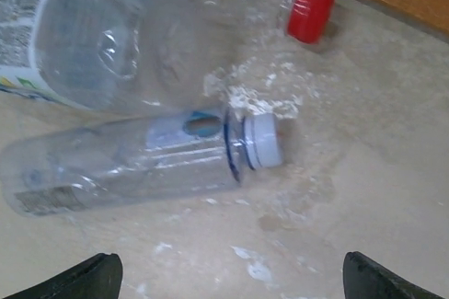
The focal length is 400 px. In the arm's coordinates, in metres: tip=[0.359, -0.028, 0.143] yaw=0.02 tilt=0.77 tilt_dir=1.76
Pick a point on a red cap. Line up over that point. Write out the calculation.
Red cap: at (314, 3)
Where the gripper would land: (269, 214)
Error right in the picture ≈ 0.028 m
Error up in the picture ≈ 0.122 m
Picture right, in the arm's axes = (cos(yaw), sin(yaw)) = (cos(0.02), sin(0.02)) = (1.000, 0.020)
Picture up, in the arm's axes = (-sin(yaw), cos(yaw)) = (-0.020, 1.000)
Move = error right × picture right + error up × picture up = 0.028 × (1.000, 0.020) + 0.122 × (-0.020, 1.000) = (0.026, 0.123) m
Goal = tip + move = (0.359, -0.028) + (0.026, 0.123) = (0.385, 0.095) m
Length of the move = √(0.026² + 0.123²) = 0.126 m
Lined up before the move (within 0.02 m)? 0.126 ≥ 0.02, so no
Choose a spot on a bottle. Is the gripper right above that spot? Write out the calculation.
Bottle: at (123, 162)
Where the gripper would land: (269, 214)
Error right in the picture ≈ -0.086 m
Error up in the picture ≈ 0.037 m
Picture right, in the arm's axes = (cos(yaw), sin(yaw)) = (cos(0.02), sin(0.02)) = (1.000, 0.020)
Picture up, in the arm's axes = (-sin(yaw), cos(yaw)) = (-0.020, 1.000)
Move = error right × picture right + error up × picture up = -0.086 × (1.000, 0.020) + 0.037 × (-0.020, 1.000) = (-0.087, 0.035) m
Goal = tip + move = (0.359, -0.028) + (-0.087, 0.035) = (0.272, 0.007) m
Length of the move = √((-0.087)² + 0.035²) = 0.094 m
Lined up (within 0.02 m)? 0.094 ≥ 0.02, so no
